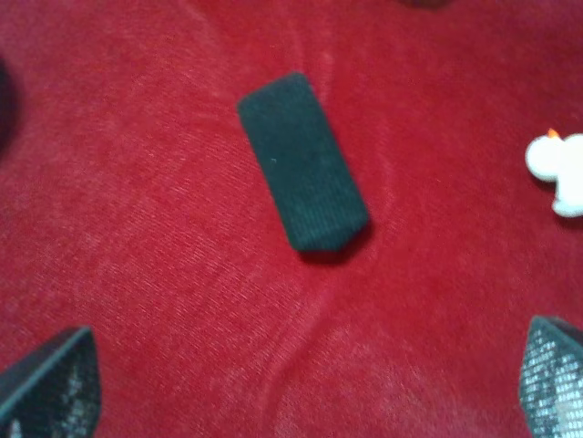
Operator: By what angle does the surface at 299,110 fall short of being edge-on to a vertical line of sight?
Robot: 88 degrees
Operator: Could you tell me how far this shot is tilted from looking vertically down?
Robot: 9 degrees
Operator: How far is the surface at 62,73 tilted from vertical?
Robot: 90 degrees
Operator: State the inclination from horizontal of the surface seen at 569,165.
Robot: 30 degrees
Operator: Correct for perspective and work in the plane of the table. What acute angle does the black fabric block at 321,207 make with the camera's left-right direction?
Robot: 67 degrees
